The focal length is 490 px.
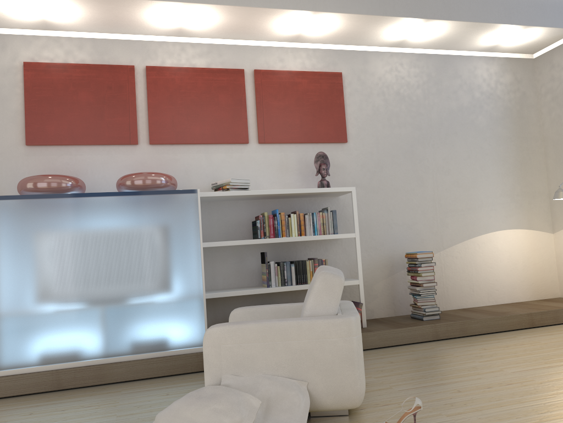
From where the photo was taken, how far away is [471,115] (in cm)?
589

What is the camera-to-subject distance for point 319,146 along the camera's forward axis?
210 inches

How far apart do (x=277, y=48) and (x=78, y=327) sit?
11.3 ft

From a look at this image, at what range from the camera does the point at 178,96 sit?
494 centimetres

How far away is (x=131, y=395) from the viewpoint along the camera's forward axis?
141 inches

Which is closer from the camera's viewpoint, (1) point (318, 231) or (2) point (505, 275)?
(1) point (318, 231)

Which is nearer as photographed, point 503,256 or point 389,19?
point 389,19

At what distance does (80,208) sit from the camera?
400 centimetres

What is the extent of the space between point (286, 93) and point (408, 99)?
1.50 metres

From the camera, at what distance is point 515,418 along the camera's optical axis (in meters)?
2.61

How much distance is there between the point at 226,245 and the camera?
451cm

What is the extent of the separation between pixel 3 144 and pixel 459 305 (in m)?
5.05

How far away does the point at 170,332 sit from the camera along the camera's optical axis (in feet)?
13.4

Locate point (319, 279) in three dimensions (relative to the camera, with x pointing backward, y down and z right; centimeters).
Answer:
(-292, 41, 23)

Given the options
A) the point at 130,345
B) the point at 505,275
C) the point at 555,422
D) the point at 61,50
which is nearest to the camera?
the point at 555,422

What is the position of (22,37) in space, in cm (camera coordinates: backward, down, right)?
(-464, -166, -247)

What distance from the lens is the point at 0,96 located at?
454 centimetres

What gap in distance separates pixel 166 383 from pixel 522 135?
504cm

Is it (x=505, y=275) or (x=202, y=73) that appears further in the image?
(x=505, y=275)

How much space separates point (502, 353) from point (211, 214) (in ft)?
9.63

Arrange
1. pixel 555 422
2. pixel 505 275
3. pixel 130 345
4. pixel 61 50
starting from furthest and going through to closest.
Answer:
pixel 505 275
pixel 61 50
pixel 130 345
pixel 555 422

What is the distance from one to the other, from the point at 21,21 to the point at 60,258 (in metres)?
2.29

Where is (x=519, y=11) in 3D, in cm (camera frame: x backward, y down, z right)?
(-534, -218, 261)
